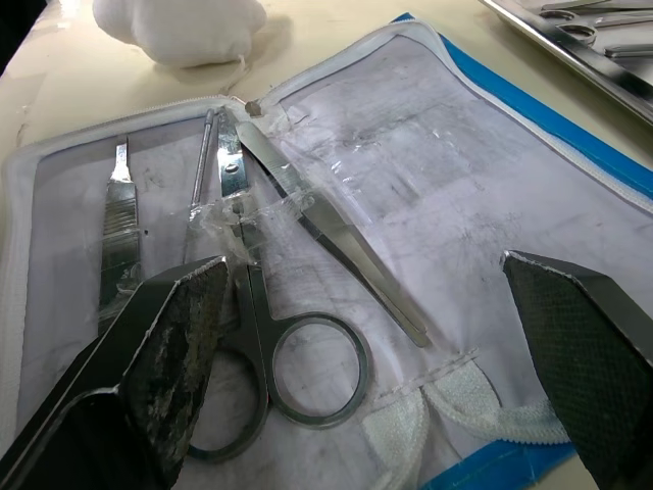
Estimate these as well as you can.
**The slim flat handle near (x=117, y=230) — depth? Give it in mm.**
117 mm

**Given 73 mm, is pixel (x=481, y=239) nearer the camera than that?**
nope

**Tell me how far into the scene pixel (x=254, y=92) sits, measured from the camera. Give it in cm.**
17 cm

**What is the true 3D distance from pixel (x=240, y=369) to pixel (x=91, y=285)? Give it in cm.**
5 cm

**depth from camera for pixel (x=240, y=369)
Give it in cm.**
9 cm

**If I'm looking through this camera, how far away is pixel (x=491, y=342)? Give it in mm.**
91 mm

